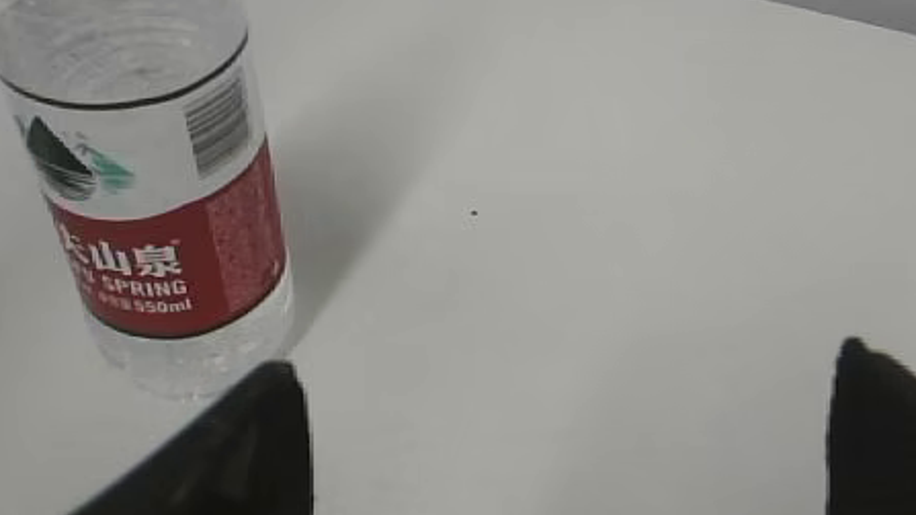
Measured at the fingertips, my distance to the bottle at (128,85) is 6.9 in.
